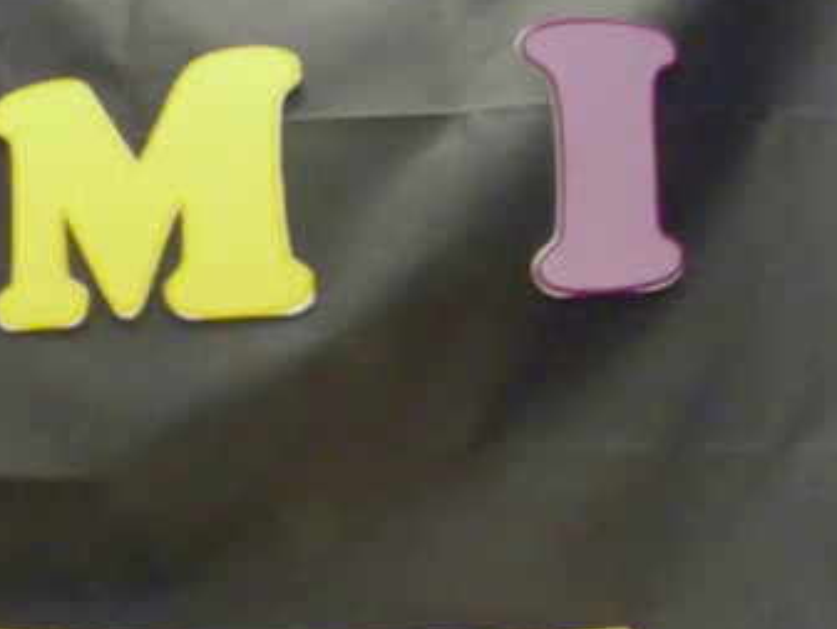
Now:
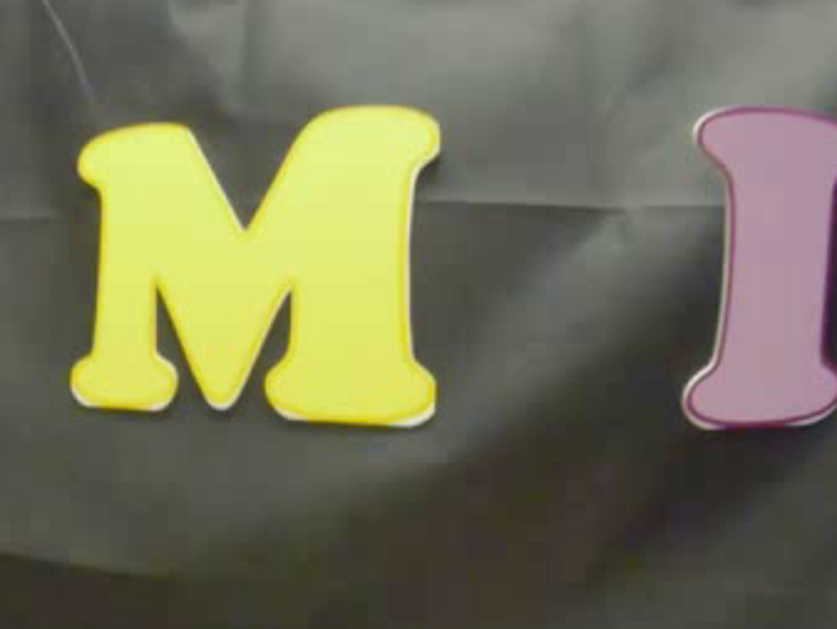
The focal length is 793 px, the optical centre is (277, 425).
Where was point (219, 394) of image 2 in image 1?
[126, 305]
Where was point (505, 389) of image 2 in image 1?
[374, 275]
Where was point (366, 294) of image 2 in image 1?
[246, 206]
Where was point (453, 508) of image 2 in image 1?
[338, 387]
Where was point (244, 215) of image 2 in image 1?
[136, 149]
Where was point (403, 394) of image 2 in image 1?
[286, 287]
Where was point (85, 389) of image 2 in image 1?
[7, 315]
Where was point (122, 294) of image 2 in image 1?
[34, 229]
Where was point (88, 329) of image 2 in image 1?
[6, 263]
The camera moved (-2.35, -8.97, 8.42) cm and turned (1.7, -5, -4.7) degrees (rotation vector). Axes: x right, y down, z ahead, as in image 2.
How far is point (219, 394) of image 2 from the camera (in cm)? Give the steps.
In image 1: (126, 305)
Lens distortion: too large to triangulate
Estimated depth ≈ 71.2 cm
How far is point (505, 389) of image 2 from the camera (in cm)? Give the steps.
In image 1: (374, 275)
Lens distortion: too large to triangulate
Estimated depth ≈ 62.4 cm
